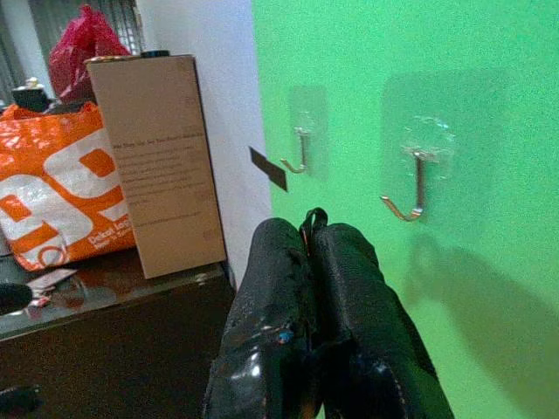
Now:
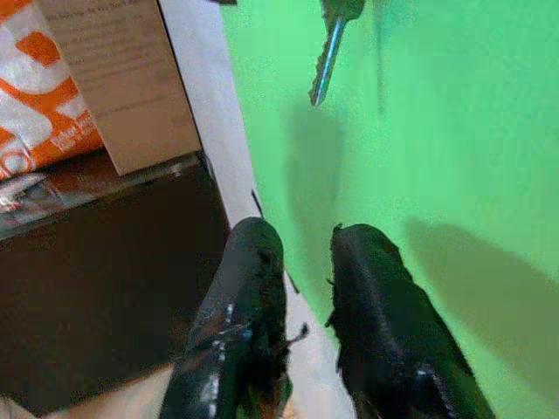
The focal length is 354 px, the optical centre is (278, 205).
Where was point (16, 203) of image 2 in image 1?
[45, 298]
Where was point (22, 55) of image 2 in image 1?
[82, 167]
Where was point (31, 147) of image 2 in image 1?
[69, 244]
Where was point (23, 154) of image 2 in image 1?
[60, 249]
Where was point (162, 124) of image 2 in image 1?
[193, 236]
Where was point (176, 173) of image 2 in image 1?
[200, 282]
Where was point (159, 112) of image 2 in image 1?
[192, 225]
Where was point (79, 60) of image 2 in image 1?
[131, 179]
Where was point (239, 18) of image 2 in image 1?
[287, 201]
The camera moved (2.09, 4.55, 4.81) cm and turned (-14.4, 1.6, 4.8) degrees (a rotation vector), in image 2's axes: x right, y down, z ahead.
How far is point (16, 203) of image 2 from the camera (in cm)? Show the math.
Same point in image 1: (45, 298)
Lens distortion: small
Without the rotation = (45, 298) rotated by (14.4, -1.6, -4.8) degrees = (45, 227)
Disparity in x = 45 − 16 = 29 px
Pixels from centre = 45 − 278 = -233 px
Depth = (focal length × move right − pixels from centre × move ahead) ÷ disparity = (354 × 2.09 − (-233) × 4.81) ÷ 29 = (739.86 − (-1120.73)) ÷ 29 = 1860.59 ÷ 29 = 64.2 cm
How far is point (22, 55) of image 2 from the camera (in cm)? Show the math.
Same point in image 1: (82, 167)
Lens distortion: small
Without the rotation = (82, 167) rotated by (14.4, -1.6, -4.8) degrees = (51, 90)
Disparity in y = 90 − 55 = 35 px
Pixels from centre = 90 − 205 = -115 px
Depth = (focal length × move down − pixels from centre × move ahead) ÷ disparity = (354 × 4.55 − (-115) × 4.81) ÷ 35 = (1610.7 − (-553.15)) ÷ 35 = 2163.85 ÷ 35 = 61.8 cm
